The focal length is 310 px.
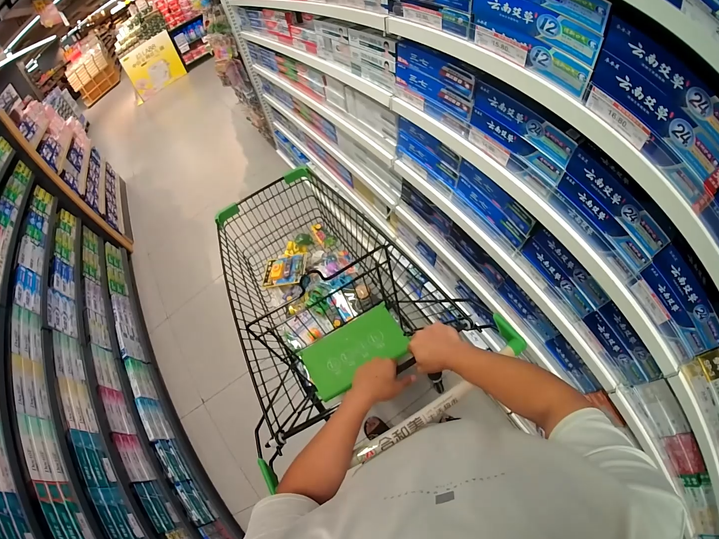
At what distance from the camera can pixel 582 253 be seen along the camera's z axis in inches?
18.77

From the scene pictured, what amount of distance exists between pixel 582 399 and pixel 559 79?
0.456 metres

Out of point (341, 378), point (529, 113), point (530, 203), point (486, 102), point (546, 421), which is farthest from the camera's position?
point (341, 378)

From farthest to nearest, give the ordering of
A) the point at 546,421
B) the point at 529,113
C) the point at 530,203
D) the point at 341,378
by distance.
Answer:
1. the point at 341,378
2. the point at 530,203
3. the point at 529,113
4. the point at 546,421

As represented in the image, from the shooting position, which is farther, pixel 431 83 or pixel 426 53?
pixel 431 83

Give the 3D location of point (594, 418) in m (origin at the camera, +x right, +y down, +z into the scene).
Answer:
(0.253, 0.158, 0.225)

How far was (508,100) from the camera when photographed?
44.2 cm

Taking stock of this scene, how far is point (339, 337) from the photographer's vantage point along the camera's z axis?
0.775 meters

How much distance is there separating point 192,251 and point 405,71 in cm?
186.2

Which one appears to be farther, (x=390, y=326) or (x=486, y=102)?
(x=390, y=326)

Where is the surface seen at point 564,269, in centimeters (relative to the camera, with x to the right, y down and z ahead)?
(45.0, -0.3, 56.1)

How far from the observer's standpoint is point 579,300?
55.7 cm

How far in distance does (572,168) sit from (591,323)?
36.8 centimetres

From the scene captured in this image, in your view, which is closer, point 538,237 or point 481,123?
point 481,123

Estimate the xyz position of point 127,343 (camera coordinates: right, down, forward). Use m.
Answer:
(-1.332, 0.413, 1.345)

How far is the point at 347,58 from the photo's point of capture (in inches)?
28.59

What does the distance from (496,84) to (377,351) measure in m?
0.655

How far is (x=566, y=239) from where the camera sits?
19.79 inches

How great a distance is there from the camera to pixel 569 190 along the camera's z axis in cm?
44.4

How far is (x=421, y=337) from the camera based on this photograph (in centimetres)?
55.5

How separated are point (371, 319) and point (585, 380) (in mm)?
662

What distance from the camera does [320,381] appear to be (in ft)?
2.368

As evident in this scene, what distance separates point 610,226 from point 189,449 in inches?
76.48
